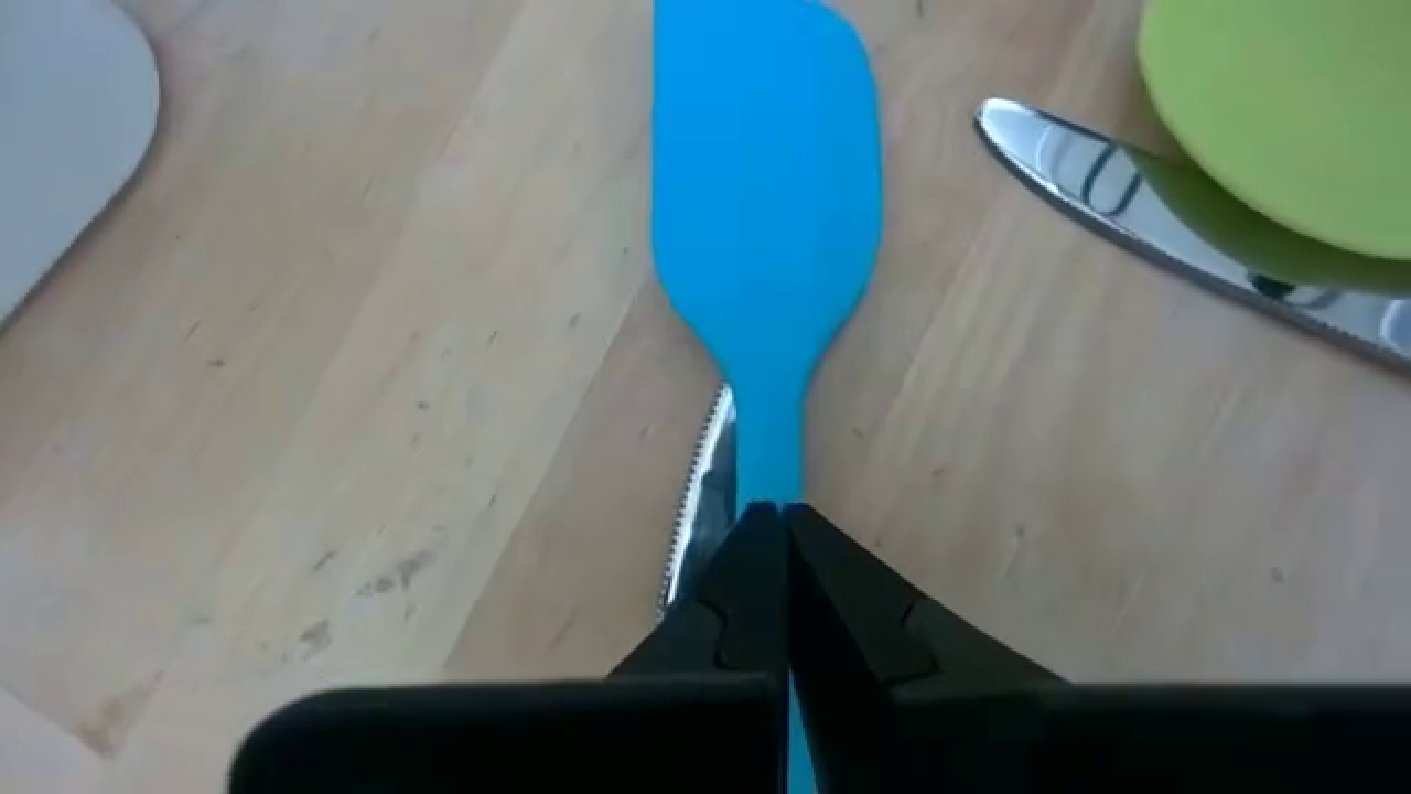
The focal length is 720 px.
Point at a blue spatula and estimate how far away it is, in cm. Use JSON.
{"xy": [766, 142], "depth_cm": 11.2}
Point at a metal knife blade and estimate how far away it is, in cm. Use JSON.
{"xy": [1138, 197], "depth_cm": 10.8}
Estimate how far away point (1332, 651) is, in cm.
10.2
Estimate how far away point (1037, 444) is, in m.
0.109
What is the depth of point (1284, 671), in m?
0.103
